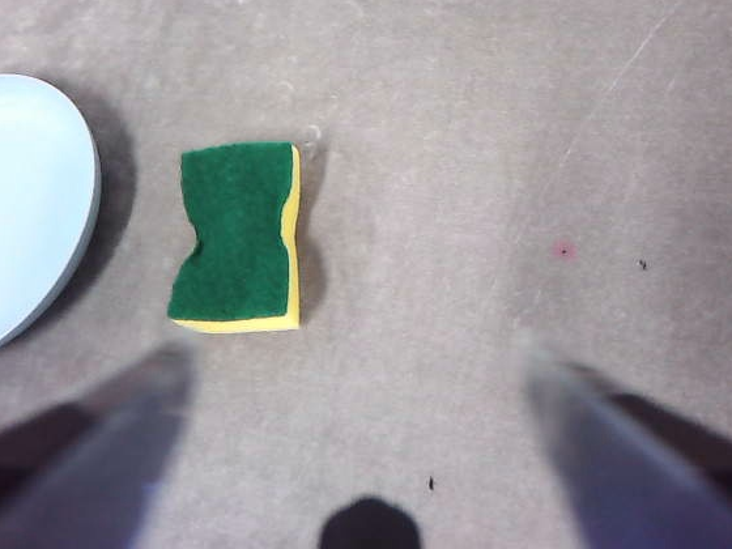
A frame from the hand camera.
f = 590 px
- How far should you strafe to line up with the sponge? Roughly is fine. Don't use digits.
- Six centimetres left.
- How much more must the gripper move forward for its fingers to be level with the sponge? Roughly is fine. Don't use digits.
- Seventeen centimetres.
